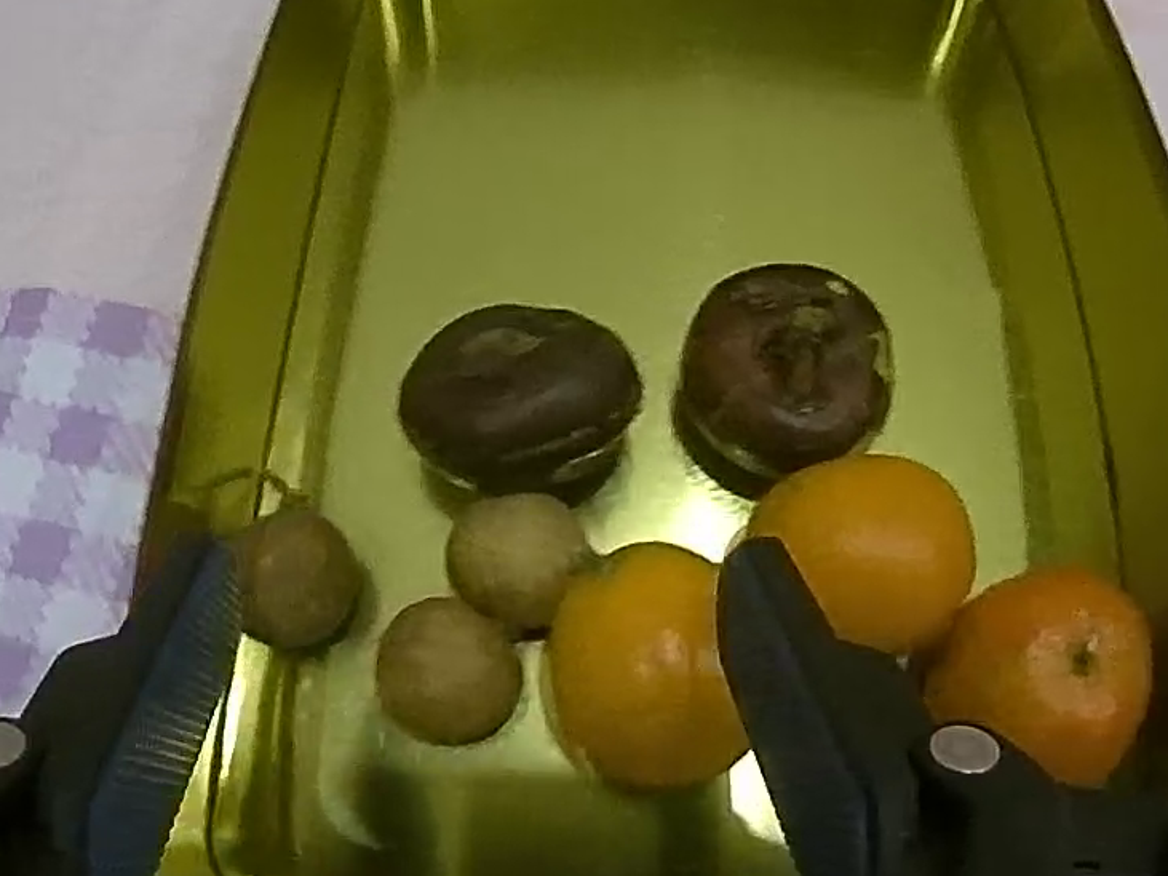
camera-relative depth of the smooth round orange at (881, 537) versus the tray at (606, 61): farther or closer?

closer

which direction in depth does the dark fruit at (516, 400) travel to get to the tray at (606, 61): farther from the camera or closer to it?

farther

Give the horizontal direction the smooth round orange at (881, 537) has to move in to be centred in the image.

left

